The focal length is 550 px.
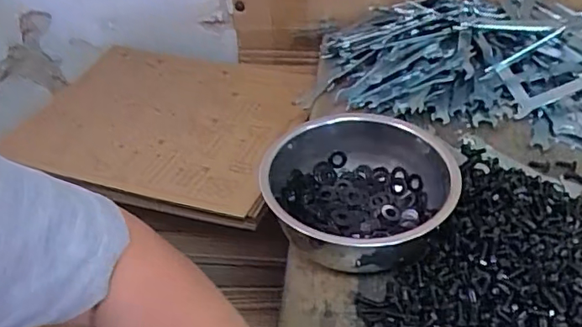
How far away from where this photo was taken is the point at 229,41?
0.88m

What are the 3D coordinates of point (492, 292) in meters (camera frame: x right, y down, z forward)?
(0.160, 0.103, 0.433)

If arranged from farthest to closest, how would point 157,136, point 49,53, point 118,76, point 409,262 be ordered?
point 49,53 > point 118,76 > point 157,136 > point 409,262

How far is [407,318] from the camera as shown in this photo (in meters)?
0.44

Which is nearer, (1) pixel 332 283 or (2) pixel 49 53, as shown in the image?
(1) pixel 332 283

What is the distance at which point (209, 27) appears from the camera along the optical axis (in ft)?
2.85

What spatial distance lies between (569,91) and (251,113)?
0.40 meters

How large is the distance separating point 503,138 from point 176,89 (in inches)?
18.02

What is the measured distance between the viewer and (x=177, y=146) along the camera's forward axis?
0.71 metres

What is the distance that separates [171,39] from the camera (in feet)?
2.91

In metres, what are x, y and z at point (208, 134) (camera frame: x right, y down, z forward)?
(-0.111, -0.040, 0.734)

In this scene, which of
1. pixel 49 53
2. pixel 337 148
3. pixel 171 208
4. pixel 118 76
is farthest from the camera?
pixel 49 53

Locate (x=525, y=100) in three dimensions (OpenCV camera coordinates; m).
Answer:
(0.283, -0.076, 0.661)

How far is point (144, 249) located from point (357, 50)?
0.45 m

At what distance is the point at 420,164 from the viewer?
0.53 metres

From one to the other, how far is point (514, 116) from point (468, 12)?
17.2 cm

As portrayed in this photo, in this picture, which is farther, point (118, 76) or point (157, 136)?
point (118, 76)

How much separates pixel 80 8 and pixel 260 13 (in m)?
0.29

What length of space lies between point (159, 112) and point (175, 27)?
0.604ft

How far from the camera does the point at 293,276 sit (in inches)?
19.17

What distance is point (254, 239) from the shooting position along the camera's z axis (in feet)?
2.32

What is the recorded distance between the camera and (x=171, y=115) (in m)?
0.75

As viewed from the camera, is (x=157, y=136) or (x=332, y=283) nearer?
(x=332, y=283)
